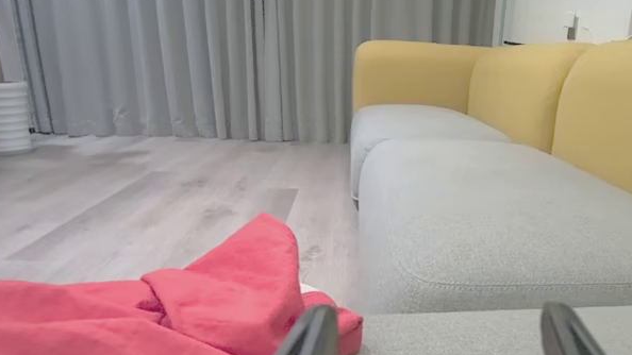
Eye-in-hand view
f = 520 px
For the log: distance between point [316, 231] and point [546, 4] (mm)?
Approx. 1681 mm.
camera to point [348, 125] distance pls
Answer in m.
Approx. 3.733 m.
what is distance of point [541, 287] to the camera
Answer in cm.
Approx. 58.5 cm.
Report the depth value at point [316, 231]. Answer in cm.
Approx. 183.0 cm.
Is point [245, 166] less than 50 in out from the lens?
Nope.
